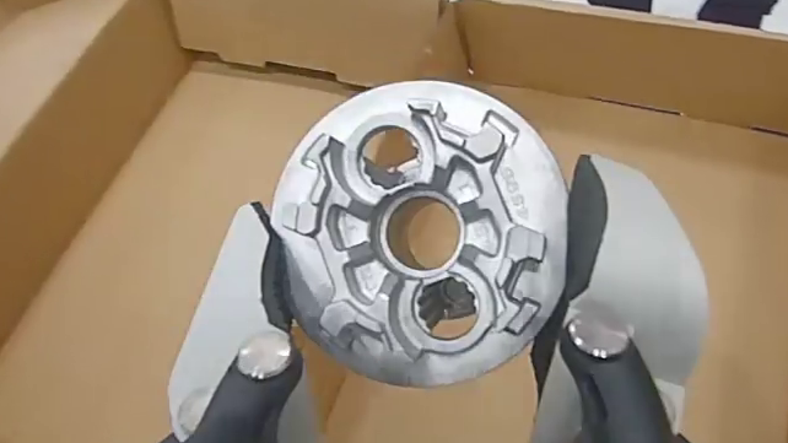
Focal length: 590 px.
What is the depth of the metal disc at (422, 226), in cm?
11.0
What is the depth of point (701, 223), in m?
0.309
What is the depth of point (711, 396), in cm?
26.5
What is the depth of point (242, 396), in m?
0.080
